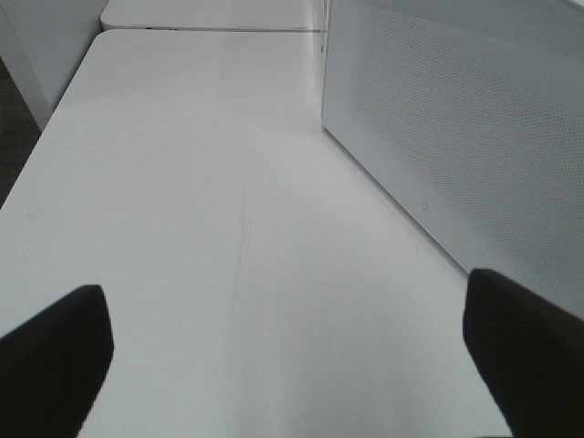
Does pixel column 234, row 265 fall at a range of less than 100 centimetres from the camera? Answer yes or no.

yes

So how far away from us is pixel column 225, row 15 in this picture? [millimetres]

about 725 millimetres

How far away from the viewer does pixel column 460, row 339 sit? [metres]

about 0.376 metres

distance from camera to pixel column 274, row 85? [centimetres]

about 60.4 centimetres

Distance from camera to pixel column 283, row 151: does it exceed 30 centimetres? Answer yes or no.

yes

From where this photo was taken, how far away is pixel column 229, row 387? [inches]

about 13.8 inches

